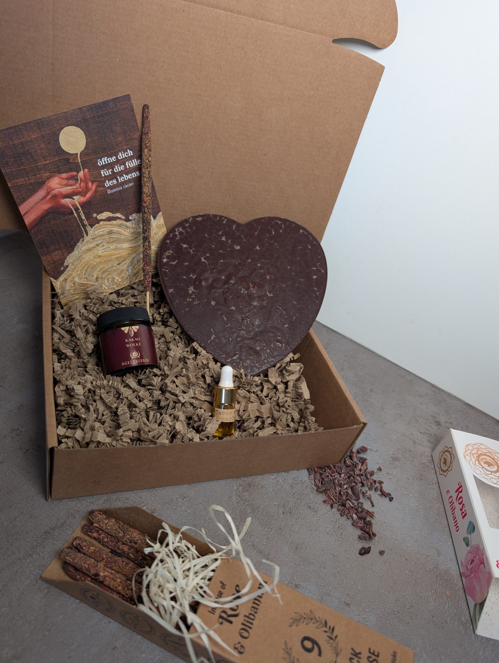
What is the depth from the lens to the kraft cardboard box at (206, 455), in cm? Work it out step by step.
Opposite edges: (44, 413), (362, 415)
Real size across the line of sight: about 26.7 cm
Apparent size = sqrt((362 - 44)^2 + (415 - 413)^2) = 318 px
Focal length: about 460 px
Distance = focal length * real size / apparent size = 460 * 26.7 / 318 = 38.6 cm
